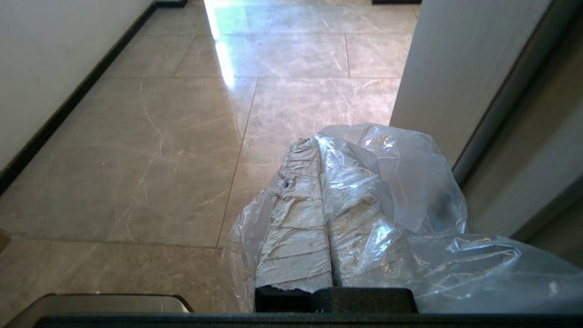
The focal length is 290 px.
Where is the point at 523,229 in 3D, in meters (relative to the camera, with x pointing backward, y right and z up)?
(-0.175, 0.140, -0.039)

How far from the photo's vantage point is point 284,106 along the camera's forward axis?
1195mm

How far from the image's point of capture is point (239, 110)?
1.194 meters

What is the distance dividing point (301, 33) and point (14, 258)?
4.873 feet

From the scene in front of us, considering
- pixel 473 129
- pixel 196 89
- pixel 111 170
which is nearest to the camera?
pixel 473 129

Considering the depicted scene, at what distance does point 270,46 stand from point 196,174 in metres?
0.857

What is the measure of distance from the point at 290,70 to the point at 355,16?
659mm

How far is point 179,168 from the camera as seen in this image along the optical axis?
1.007 m

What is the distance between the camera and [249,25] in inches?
65.90

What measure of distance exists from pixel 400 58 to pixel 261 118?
0.754 meters

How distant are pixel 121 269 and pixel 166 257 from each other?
0.119 metres

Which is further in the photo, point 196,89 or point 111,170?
point 196,89

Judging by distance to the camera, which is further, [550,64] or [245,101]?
[245,101]

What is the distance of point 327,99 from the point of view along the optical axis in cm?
121.4

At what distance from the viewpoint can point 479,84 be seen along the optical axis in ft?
0.629

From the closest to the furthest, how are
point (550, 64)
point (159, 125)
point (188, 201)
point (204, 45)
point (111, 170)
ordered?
point (550, 64)
point (188, 201)
point (111, 170)
point (159, 125)
point (204, 45)

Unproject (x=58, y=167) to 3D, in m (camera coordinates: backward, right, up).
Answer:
(-1.031, -0.821, -0.009)

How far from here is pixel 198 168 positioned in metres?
1.003

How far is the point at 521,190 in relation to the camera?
0.554 feet

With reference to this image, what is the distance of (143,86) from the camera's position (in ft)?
4.360

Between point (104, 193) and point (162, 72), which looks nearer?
point (104, 193)

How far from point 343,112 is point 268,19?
0.908m

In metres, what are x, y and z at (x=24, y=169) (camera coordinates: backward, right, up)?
(-1.033, -0.938, -0.015)
